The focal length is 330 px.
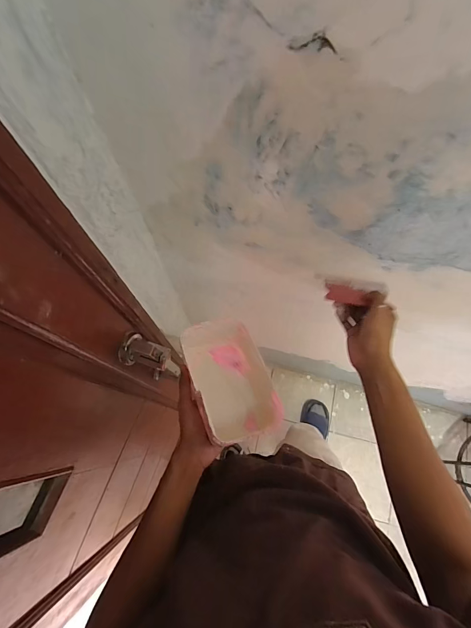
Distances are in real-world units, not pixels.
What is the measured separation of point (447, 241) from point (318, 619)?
0.49 m

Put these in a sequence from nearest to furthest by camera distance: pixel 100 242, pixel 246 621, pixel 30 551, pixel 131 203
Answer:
1. pixel 246 621
2. pixel 30 551
3. pixel 100 242
4. pixel 131 203

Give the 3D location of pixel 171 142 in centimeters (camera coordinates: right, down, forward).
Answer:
(-9.1, -24.6, 47.9)

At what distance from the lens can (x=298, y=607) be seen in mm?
262

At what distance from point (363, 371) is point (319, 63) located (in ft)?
1.23

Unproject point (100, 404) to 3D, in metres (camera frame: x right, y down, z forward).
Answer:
(-0.200, 0.134, 0.494)

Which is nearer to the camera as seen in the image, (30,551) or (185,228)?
(30,551)

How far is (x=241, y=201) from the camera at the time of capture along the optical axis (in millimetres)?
545

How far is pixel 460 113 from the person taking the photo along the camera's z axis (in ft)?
1.08

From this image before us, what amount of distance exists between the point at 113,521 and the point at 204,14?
3.080ft

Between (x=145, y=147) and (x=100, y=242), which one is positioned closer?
(x=145, y=147)

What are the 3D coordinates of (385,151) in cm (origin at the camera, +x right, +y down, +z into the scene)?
(17.5, -18.9, 38.9)

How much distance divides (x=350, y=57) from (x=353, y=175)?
143mm

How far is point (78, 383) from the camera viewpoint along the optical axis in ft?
1.41

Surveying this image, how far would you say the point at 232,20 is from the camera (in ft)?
1.02

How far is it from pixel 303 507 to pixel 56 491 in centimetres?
33.5

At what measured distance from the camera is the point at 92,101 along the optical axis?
44.2 centimetres

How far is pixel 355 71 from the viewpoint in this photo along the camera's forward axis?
32.1 centimetres

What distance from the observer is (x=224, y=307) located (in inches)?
36.42

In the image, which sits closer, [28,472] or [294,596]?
[294,596]

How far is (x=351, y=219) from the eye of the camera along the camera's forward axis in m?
0.51

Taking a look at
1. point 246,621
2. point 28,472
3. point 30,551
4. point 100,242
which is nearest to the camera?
point 246,621

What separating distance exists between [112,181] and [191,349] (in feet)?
0.99
